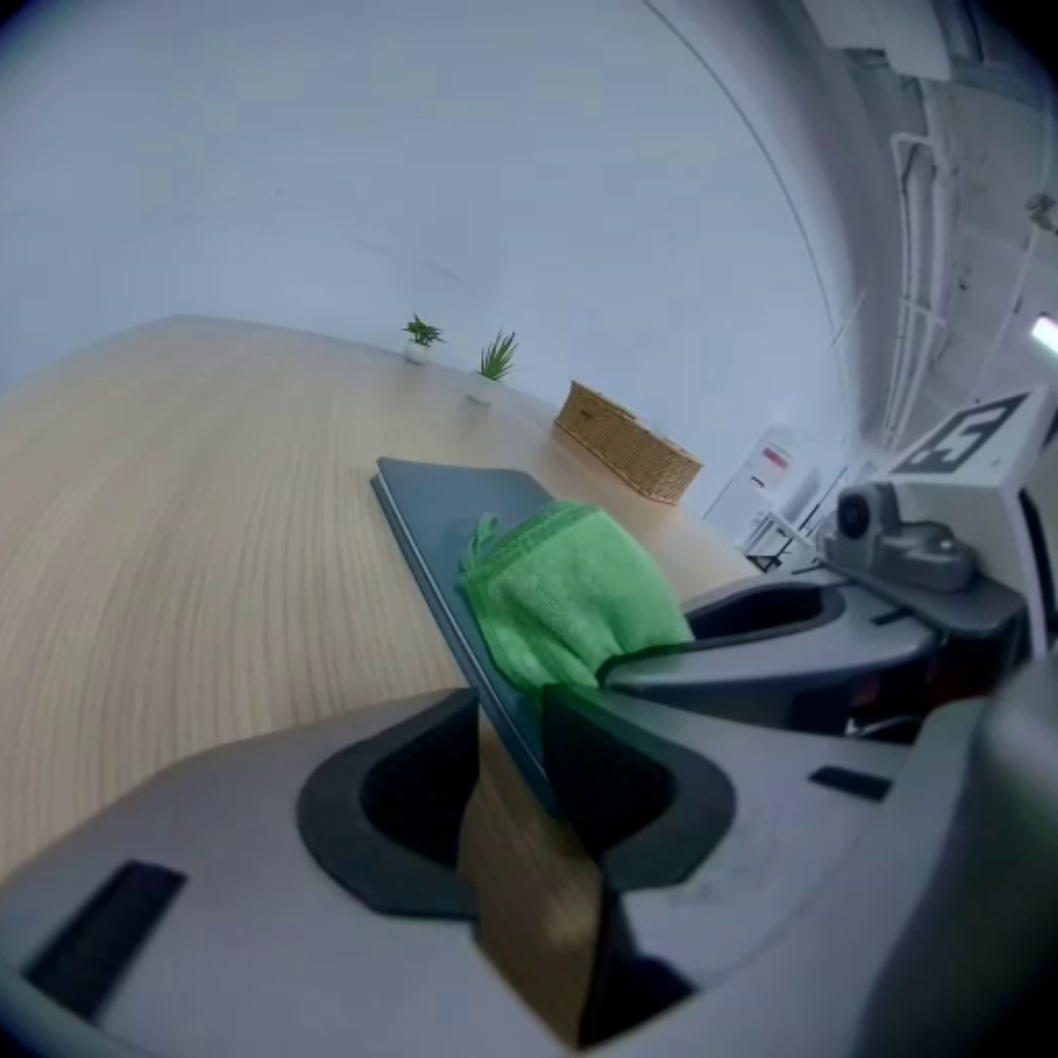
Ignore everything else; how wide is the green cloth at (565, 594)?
roughly 6.9 centimetres

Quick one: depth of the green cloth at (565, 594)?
roughly 10.4 centimetres

